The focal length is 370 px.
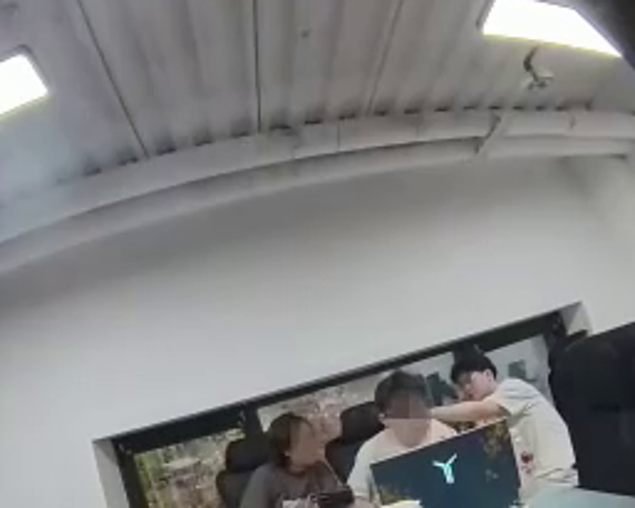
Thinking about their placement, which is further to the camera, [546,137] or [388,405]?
[546,137]

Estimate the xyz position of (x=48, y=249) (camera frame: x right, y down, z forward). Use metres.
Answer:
(-1.414, -0.094, 1.765)

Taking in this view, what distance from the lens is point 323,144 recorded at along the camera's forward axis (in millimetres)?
1872

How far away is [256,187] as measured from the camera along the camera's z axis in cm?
201.1

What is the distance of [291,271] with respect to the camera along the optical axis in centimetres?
235.4

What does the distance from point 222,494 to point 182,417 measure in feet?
1.742

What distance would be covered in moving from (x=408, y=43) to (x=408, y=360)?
1.877 metres

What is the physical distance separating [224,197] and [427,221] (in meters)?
1.396

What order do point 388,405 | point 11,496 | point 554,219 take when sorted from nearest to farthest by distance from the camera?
point 388,405
point 11,496
point 554,219

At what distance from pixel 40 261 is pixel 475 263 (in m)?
2.941

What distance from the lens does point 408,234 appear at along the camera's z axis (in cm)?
255.4

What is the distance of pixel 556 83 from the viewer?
259.9 centimetres

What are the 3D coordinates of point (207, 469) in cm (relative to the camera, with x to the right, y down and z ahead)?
(-68.9, 129.5, 196.8)

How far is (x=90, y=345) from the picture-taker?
200.1 cm

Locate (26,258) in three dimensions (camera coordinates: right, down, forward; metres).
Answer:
(-1.551, -0.054, 1.737)

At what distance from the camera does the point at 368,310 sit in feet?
7.562

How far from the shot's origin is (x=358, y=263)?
242.6 cm

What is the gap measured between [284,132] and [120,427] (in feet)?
6.000

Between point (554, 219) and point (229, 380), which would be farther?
point (554, 219)

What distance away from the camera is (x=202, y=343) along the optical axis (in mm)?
2101

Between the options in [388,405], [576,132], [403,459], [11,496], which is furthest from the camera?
[576,132]

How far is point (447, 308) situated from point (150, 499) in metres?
2.288
